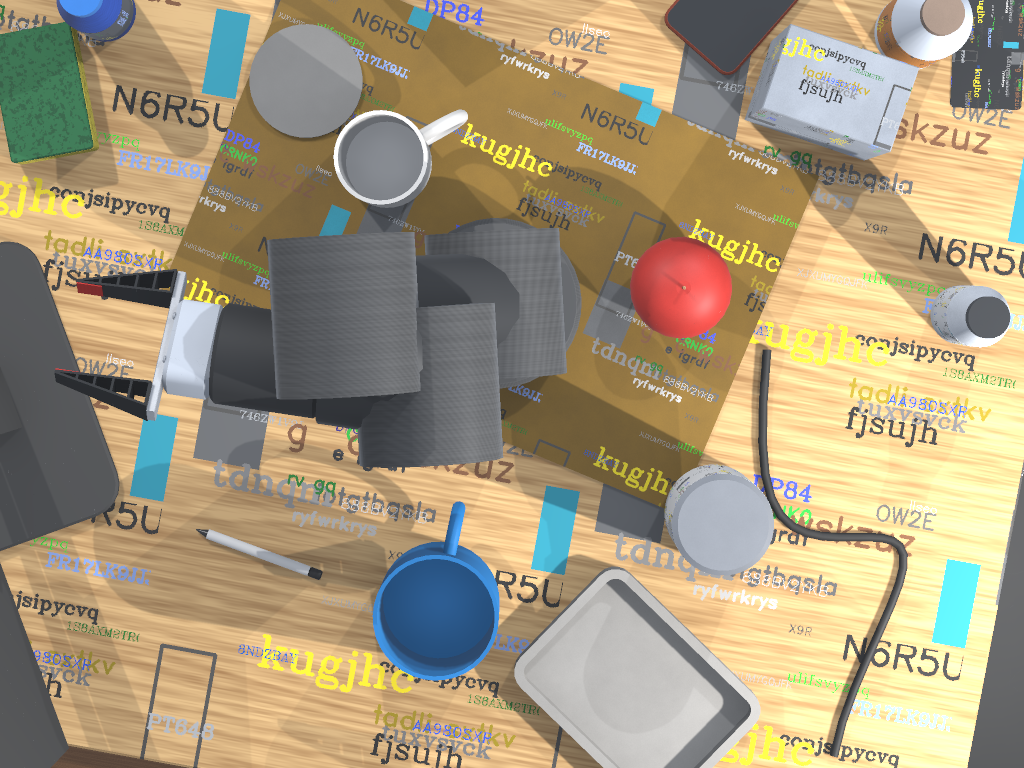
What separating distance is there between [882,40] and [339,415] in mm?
524

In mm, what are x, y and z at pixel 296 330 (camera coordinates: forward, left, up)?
(1880, 140, 35)

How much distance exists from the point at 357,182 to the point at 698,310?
278 mm

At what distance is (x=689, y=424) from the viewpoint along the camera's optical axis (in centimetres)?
220.0

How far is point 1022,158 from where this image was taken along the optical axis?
2194 mm

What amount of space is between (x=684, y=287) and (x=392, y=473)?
0.272 metres

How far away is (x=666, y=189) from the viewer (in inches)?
86.33

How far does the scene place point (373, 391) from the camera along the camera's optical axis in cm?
187.5

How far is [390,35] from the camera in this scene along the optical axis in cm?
218.9

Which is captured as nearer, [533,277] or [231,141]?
[533,277]

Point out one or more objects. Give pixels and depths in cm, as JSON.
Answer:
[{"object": "coaster", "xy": [306, 81], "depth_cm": 218.6}, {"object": "sponge", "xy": [45, 94], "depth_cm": 215.7}]

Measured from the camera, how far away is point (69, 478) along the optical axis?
2194 mm

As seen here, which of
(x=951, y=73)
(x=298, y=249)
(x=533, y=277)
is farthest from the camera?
(x=951, y=73)

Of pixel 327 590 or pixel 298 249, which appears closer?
pixel 298 249

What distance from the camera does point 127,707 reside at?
7.251ft

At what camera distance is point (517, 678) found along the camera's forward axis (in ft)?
7.178

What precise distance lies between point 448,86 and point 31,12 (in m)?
0.320

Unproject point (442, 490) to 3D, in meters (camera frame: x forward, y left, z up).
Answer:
(2.204, 0.053, -0.081)
